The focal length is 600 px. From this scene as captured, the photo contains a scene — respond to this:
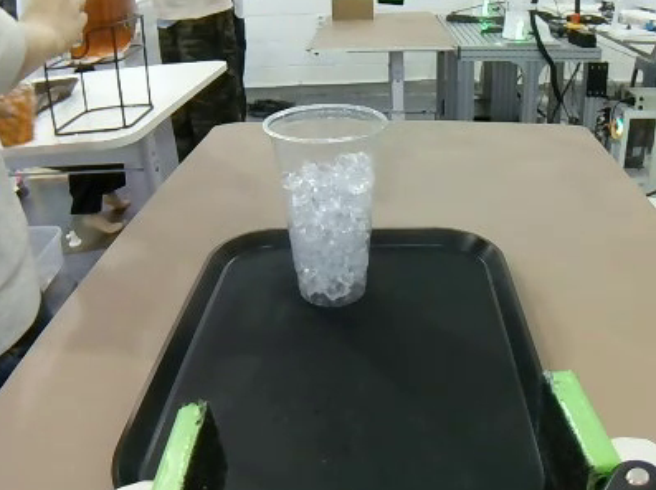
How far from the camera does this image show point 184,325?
455mm

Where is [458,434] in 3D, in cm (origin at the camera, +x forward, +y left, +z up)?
(35.6, -8.0, -11.9)

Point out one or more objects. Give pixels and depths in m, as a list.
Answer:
- tray (385,414): 0.376 m

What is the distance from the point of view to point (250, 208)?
25.84 inches

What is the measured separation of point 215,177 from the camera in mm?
744

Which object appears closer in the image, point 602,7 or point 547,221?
point 547,221

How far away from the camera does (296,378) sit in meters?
0.413

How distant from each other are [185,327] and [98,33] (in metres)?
0.626

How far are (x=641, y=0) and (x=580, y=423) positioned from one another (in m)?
2.485

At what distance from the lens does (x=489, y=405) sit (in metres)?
0.376

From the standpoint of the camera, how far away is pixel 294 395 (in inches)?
15.69

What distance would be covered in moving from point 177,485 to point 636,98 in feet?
9.349

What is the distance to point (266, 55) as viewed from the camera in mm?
4119

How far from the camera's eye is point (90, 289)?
528 mm

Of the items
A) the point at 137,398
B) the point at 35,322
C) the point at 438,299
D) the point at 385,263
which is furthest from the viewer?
the point at 35,322

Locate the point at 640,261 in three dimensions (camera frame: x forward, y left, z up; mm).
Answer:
(514, -294, -19)

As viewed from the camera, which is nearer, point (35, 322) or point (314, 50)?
point (35, 322)

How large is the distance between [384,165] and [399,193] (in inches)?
3.36
